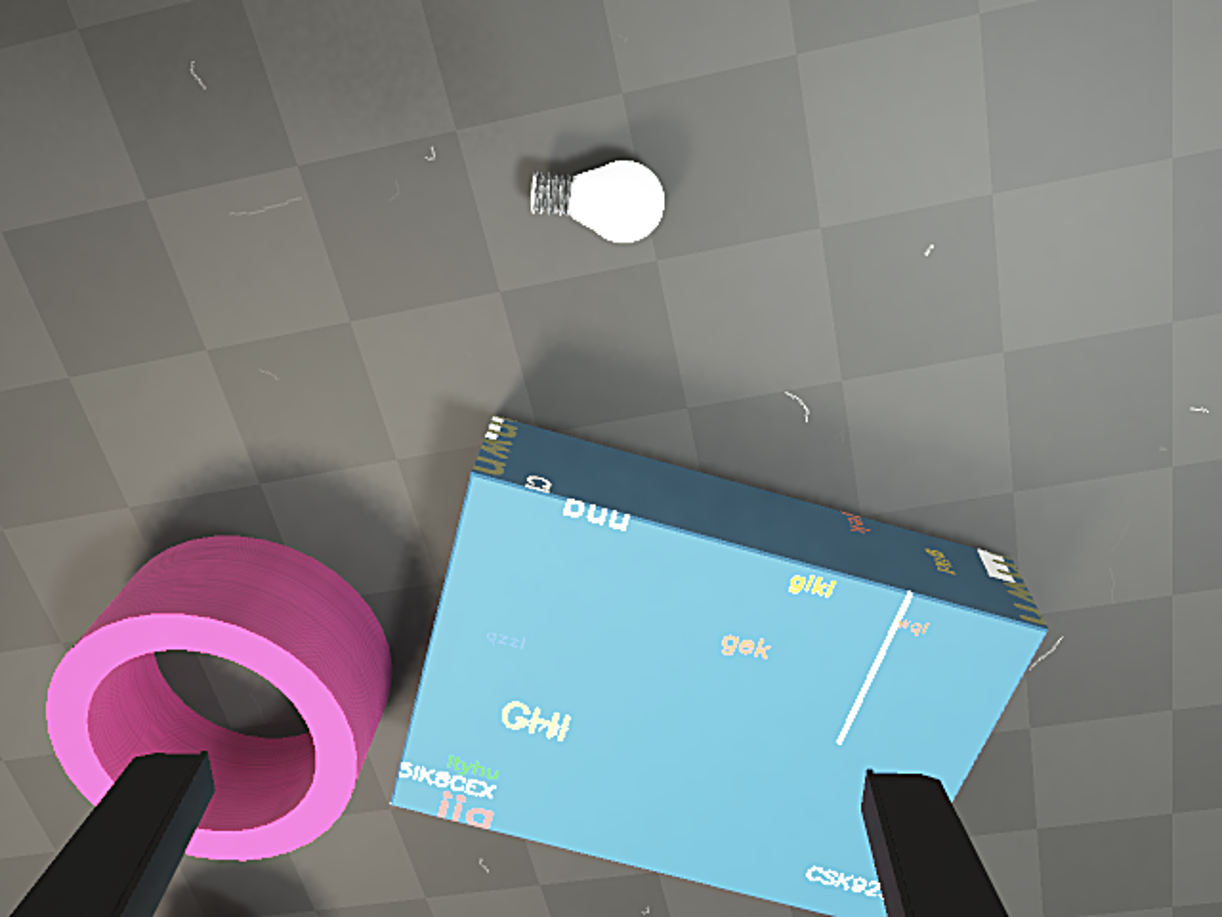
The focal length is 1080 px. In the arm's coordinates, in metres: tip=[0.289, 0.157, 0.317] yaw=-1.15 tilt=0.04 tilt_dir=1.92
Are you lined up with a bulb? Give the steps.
Bulb: pixel (604, 199)
Going straight down, the gripper lands at: (629, 250)
Error right in the picture ≈ -0.007 m
Error up in the picture ≈ 0.019 m
Picture right, in the arm's axes = (cos(yaw), sin(yaw)) = (cos(-1.15), sin(-1.15)) = (0.408, -0.913)
Picture up, in the arm's axes = (-sin(yaw), cos(yaw)) = (0.913, 0.408)
Move = error right * picture right + error up * picture up = -0.007 * (0.408, -0.913) + 0.019 * (0.913, 0.408) = (0.014, 0.014) m
Goal = tip + move = (0.289, 0.157) + (0.014, 0.014) = (0.303, 0.171) m
Distance to move = sqrt(0.014^2 + 0.014^2) = 0.01980 m
Lined up (within 0.02 m)? 0.01980 < 0.02, so yes
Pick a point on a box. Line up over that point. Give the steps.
Box: pixel (699, 669)
Going straight down, the gripper lands at: (629, 250)
Error right in the picture ≈ 0.026 m
Error up in the picture ≈ -0.120 m
Picture right, in the arm's axes = (cos(yaw), sin(yaw)) = (cos(-1.15), sin(-1.15)) = (0.408, -0.913)
Picture up, in the arm's axes = (-sin(yaw), cos(yaw)) = (0.913, 0.408)
Move = error right * picture right + error up * picture up = 0.026 * (0.408, -0.913) + (-0.120) * (0.913, 0.408) = (-0.099, -0.073) m
Goal = tip + move = (0.289, 0.157) + (-0.099, -0.073) = (0.190, 0.084) m
Distance to move = sqrt((-0.099)^2 + (-0.073)^2) = 0.123 m
Already lined up (within 0.02 m)? 0.123 >= 0.02, so no
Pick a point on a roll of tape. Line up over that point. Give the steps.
Roll of tape: pixel (254, 627)
Going straight down, the gripper lands at: (629, 250)
Error right in the picture ≈ -0.112 m
Error up in the picture ≈ -0.110 m
Picture right, in the arm's axes = (cos(yaw), sin(yaw)) = (cos(-1.15), sin(-1.15)) = (0.408, -0.913)
Picture up, in the arm's axes = (-sin(yaw), cos(yaw)) = (0.913, 0.408)
Move = error right * picture right + error up * picture up = -0.112 * (0.408, -0.913) + (-0.110) * (0.913, 0.408) = (-0.146, 0.057) m
Goal = tip + move = (0.289, 0.157) + (-0.146, 0.057) = (0.143, 0.214) m
Distance to move = sqrt((-0.146)^2 + 0.057^2) = 0.157 m
Already lined up (within 0.02 m)? 0.157 >= 0.02, so no
